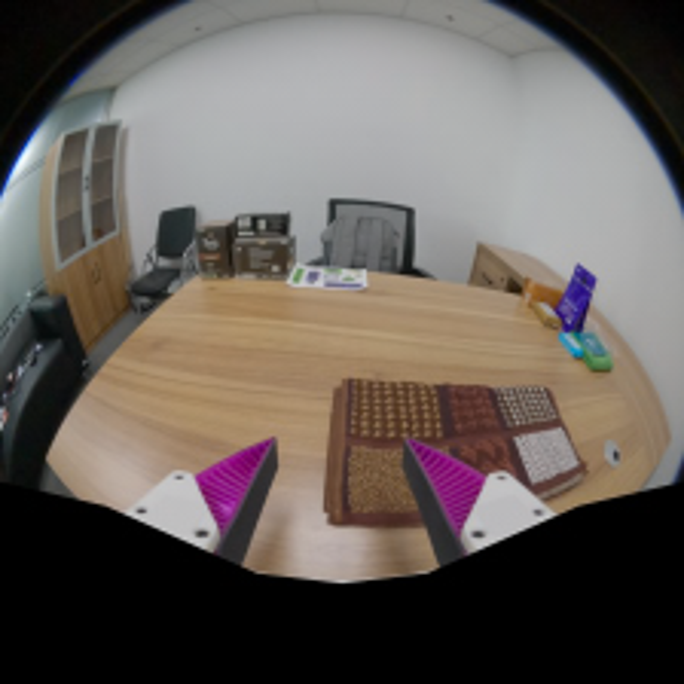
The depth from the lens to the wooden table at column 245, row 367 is 38 cm.
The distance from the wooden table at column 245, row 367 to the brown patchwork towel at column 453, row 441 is 30 cm.
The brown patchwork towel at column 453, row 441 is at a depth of 28 cm.
